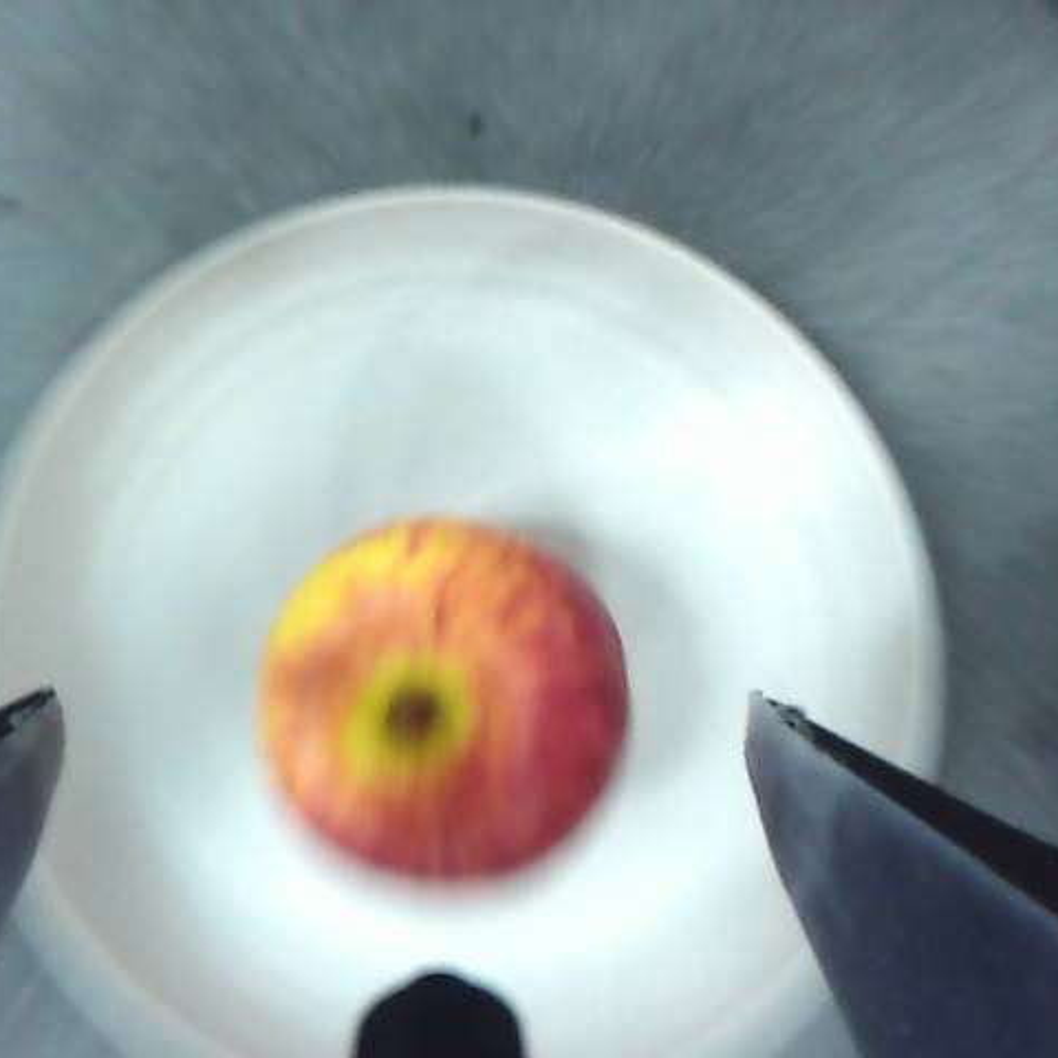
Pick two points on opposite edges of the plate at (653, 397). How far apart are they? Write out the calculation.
True size ≈ 17.9 cm
Edge pixels: (450, 188), (450, 968)
Apparent size = 968 − 188 = 780 px
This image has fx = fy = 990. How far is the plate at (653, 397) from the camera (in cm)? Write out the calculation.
Distance from the camera = focal length × true size / apparent size = 990 × 17.9 / 780 = 22.7 cm
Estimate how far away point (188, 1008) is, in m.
0.22
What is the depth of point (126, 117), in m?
0.25
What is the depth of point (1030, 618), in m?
0.22
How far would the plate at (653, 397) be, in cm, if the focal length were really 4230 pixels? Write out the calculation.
Distance from the camera = focal length × true size / apparent size = 4230 × 17.9 / 780 = 97.1 cm
